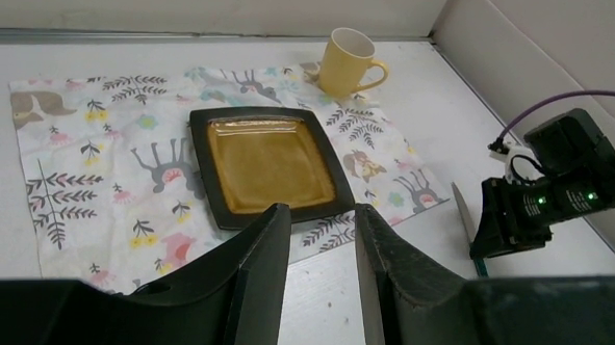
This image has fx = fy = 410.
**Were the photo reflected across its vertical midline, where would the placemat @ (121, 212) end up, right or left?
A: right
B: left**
A

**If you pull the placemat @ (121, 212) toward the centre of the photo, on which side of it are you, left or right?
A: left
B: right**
B

